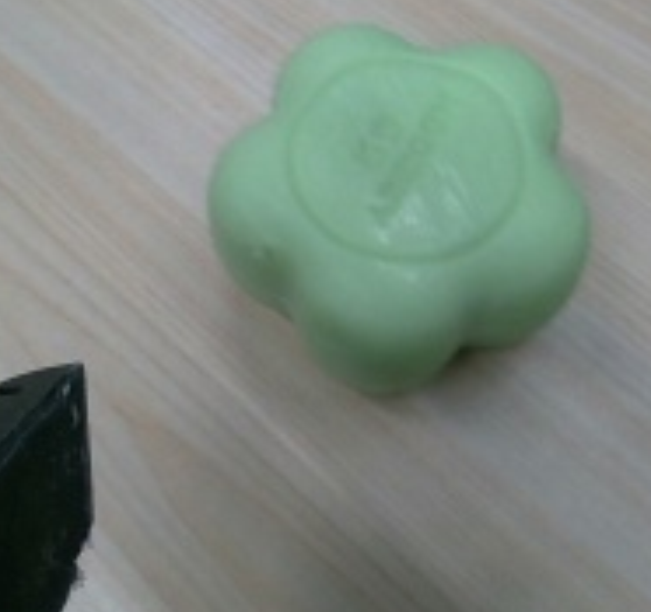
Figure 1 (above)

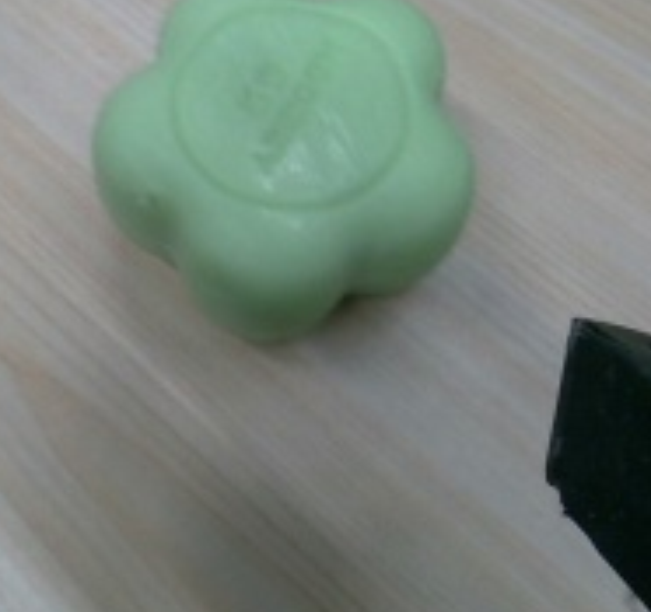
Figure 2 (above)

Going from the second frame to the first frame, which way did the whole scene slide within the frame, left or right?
right

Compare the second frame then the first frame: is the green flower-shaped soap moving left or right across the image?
right

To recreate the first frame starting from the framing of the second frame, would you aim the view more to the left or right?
left

